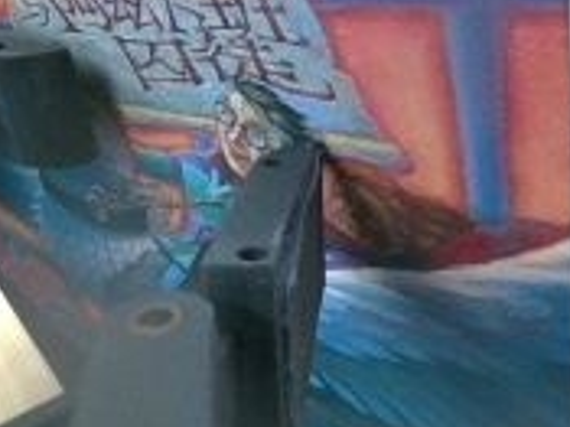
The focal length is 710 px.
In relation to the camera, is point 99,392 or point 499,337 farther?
point 499,337

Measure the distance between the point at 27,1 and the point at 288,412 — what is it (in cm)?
8.8

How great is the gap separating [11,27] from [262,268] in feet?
0.286

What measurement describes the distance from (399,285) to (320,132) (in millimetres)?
25

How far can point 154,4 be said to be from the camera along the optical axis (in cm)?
11.3

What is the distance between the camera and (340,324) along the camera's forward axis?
11.5 cm

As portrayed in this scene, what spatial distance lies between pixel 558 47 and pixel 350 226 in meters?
0.038

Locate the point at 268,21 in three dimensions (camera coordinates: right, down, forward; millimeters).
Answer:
(-2, -28, 102)

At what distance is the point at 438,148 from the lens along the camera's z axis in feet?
0.273

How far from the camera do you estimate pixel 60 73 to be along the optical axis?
13.1 cm

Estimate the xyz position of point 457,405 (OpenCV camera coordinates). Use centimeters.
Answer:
(2.6, 2.9, 10.7)

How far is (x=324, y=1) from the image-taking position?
94mm

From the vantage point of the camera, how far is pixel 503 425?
102 millimetres

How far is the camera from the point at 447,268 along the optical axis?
0.303ft

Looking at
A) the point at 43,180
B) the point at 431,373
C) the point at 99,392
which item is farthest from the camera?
the point at 43,180

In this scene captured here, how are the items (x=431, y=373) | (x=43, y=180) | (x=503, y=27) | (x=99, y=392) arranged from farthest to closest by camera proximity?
(x=43, y=180), (x=431, y=373), (x=503, y=27), (x=99, y=392)

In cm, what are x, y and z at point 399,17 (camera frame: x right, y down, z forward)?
(1.5, -2.5, 8.9)

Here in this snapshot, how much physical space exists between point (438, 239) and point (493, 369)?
21 millimetres

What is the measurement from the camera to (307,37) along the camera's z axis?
0.099 m

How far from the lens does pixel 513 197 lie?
0.081m

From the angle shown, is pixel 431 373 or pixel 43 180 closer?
pixel 431 373

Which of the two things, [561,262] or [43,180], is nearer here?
[561,262]
